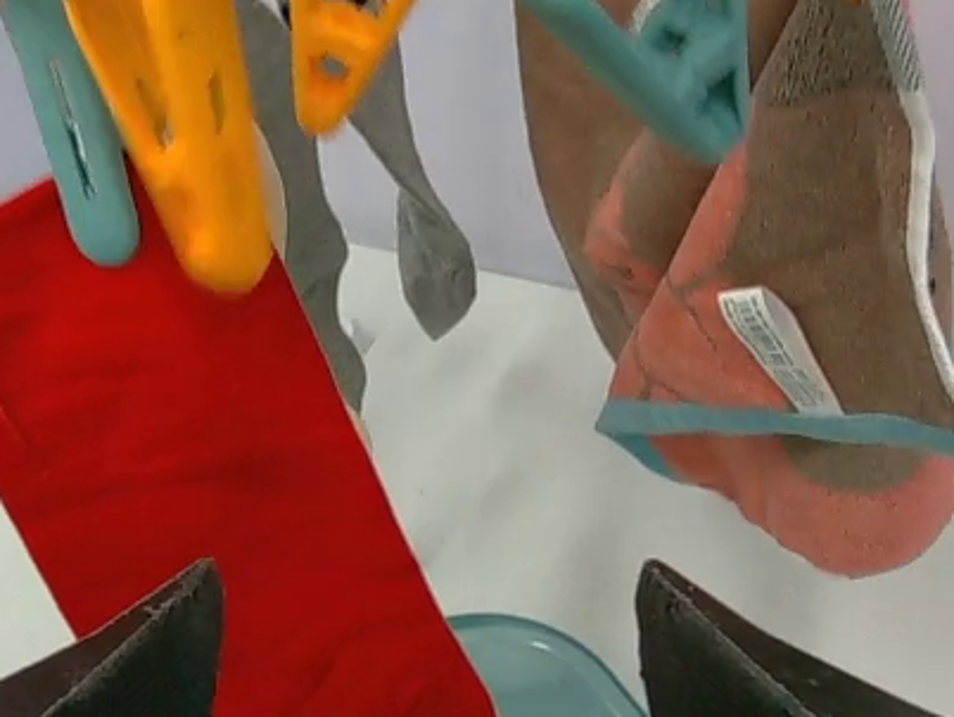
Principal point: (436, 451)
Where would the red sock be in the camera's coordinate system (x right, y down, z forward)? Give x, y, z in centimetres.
(-5.3, 1.6, 21.1)

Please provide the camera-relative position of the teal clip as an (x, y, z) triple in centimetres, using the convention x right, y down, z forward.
(-7.0, -5.9, 17.8)

